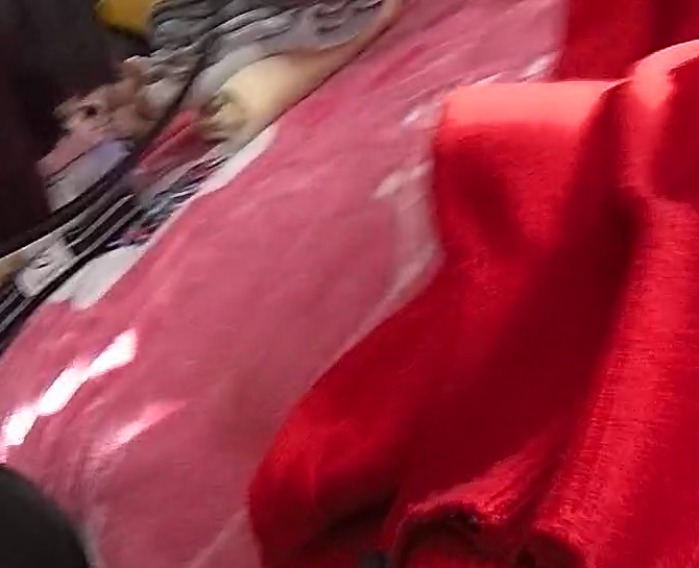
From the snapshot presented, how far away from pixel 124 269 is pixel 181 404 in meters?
0.240

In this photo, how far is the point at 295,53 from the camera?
1.904 ft

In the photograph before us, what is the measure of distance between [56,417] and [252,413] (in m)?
0.164

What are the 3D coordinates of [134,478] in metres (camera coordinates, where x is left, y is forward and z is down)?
(0.082, 0.277, 0.071)

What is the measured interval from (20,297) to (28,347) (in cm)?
10.5

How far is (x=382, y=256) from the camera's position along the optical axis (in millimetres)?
297

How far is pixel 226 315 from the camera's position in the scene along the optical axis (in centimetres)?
34.4

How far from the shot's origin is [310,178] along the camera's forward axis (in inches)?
16.72

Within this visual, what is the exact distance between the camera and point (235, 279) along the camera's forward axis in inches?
14.67

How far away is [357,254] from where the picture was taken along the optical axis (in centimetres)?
31.3

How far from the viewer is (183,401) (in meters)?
0.301

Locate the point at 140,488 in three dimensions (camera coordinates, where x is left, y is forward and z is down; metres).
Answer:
(0.077, 0.267, 0.072)

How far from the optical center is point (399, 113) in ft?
1.397

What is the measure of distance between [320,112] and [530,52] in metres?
0.180

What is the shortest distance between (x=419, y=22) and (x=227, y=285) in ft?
1.011

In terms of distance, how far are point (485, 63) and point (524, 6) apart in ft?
0.251

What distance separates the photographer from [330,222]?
1.169 ft

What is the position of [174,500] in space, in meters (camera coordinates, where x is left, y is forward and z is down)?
(0.059, 0.248, 0.071)
